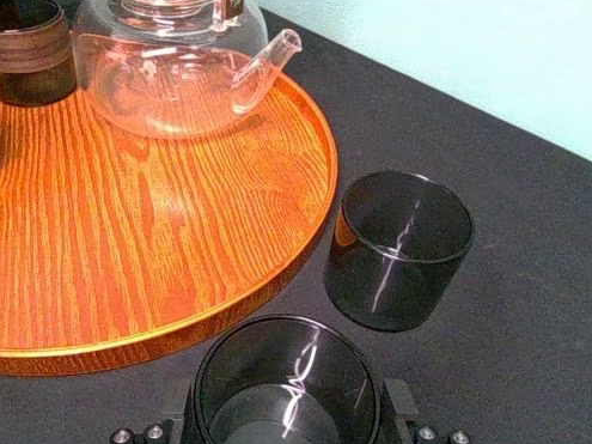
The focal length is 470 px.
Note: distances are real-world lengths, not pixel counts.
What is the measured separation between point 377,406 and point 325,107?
0.291m

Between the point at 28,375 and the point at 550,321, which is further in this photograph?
the point at 550,321

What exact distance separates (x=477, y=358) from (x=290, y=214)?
5.41 inches

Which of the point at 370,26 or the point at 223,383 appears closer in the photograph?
the point at 223,383

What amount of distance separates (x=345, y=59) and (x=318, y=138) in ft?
0.491

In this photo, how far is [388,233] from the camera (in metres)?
0.286

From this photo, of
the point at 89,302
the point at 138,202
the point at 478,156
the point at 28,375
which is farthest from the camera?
the point at 478,156

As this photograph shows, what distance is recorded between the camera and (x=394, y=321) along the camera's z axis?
0.246 metres

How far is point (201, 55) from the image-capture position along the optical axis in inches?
12.19

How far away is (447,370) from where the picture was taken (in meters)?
0.240

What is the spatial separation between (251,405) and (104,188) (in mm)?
185

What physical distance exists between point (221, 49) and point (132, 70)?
61 millimetres

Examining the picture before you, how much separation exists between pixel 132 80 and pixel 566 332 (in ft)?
1.003

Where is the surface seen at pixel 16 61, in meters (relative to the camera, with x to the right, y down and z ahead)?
(-0.201, -0.115, 0.334)

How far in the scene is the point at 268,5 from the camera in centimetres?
55.0

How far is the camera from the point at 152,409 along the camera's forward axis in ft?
0.681

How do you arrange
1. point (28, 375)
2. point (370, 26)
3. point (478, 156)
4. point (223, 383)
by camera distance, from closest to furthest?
point (223, 383) → point (28, 375) → point (478, 156) → point (370, 26)

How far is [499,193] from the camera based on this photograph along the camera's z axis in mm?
346

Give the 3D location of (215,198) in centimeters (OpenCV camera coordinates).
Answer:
(-5.3, -1.6, 31.0)

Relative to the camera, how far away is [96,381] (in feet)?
0.703

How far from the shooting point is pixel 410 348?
9.70 inches

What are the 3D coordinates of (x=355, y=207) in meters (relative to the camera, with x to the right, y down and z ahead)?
(0.032, -0.008, 0.260)

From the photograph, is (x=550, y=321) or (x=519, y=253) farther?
(x=519, y=253)
